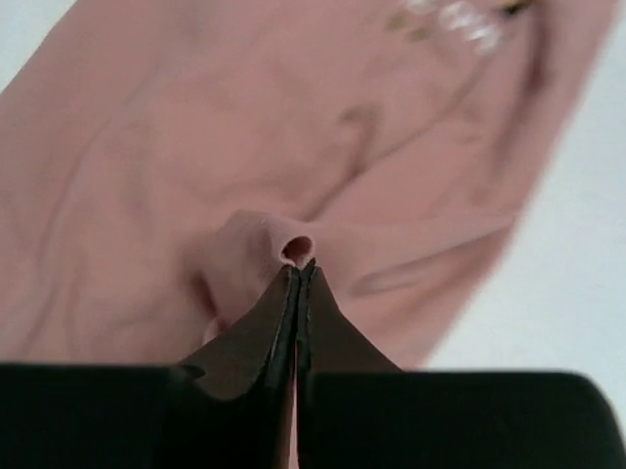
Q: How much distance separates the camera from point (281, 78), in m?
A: 0.238 m
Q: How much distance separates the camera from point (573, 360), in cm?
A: 30.0 cm
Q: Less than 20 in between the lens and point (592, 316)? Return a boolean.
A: True
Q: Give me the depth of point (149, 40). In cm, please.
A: 22.2 cm
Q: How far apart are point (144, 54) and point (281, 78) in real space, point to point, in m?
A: 0.061 m
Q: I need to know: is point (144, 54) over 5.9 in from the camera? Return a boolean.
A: True
